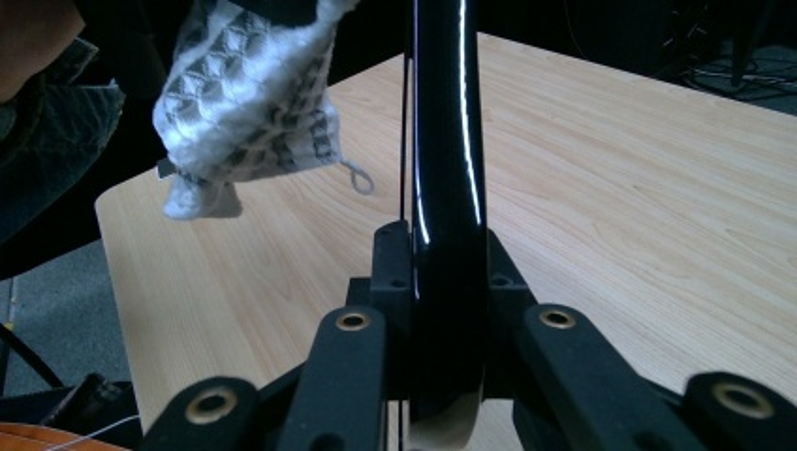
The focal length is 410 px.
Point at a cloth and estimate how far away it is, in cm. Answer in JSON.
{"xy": [245, 115], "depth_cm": 12.8}
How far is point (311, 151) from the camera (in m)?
0.17
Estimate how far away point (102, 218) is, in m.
0.45
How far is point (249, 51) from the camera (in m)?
0.12
